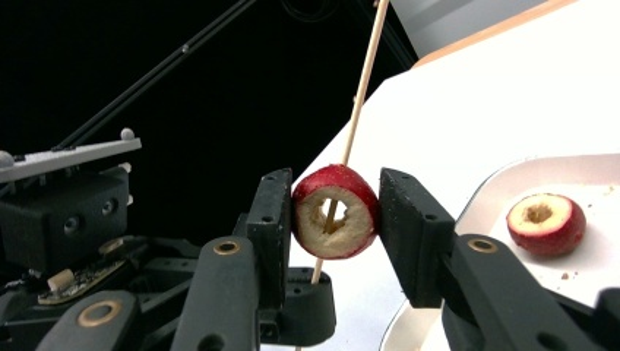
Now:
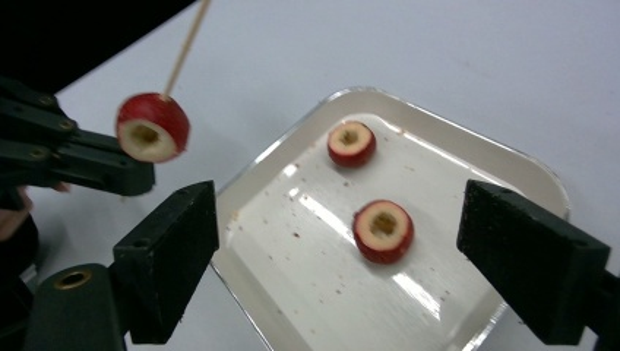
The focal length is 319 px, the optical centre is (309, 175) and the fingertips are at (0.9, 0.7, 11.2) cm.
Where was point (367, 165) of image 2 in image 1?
[583, 246]
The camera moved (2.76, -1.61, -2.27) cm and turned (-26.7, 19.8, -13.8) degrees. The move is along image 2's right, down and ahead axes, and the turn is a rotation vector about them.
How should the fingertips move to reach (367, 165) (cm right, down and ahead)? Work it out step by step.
Same point in image 1: (583, 246)
Lens distortion: small
Without the rotation = (583, 246) rotated by (26.7, -19.8, 13.8) degrees = (424, 135)
Disparity in x = 424 - 367 = 57 px
Pixels from centre = 424 - 309 = 115 px
Depth = (focal length * move right - pixels from centre * move ahead) / disparity = (319 * 2.76 - 115 * (-2.27)) / 57 = (880.44 - (-261.05)) / 57 = 1141.49 / 57 = 20.0 cm
Right of the camera = (x - centre x) * depth / focal length = (367 - 309) * 20.0 / 319 = 3.6 cm
Down from the camera = (y - centre y) * depth / focal length = (165 - 175) * 20.0 / 319 = -0.6 cm
From the fingertips = (right, down, depth) - fingertips = (3.6, -0.6, 20.0) - (0.9, 0.7, 11.2) = (2.7, -1.3, 8.8) cm
If I closed now, would that point be between the fingertips? no
